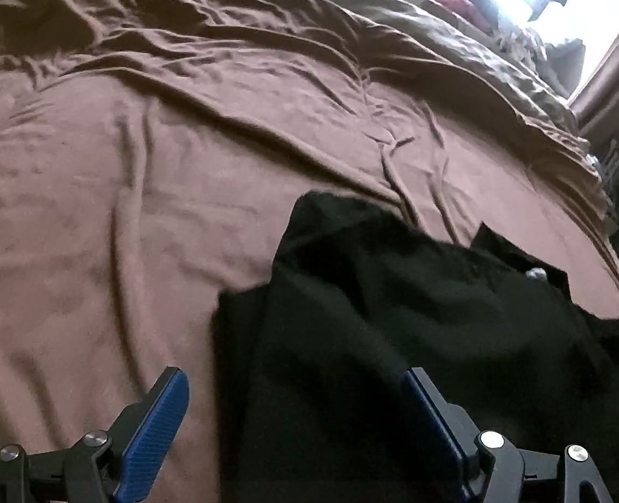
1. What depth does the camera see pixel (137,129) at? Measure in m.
0.231 metres
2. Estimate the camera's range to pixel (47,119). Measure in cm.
20.3 centimetres
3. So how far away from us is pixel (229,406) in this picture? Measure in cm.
13.7 centimetres
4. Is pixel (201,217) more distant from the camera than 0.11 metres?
Yes
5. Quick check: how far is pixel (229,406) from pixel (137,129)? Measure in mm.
223 millimetres
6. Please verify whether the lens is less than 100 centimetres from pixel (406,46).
Yes
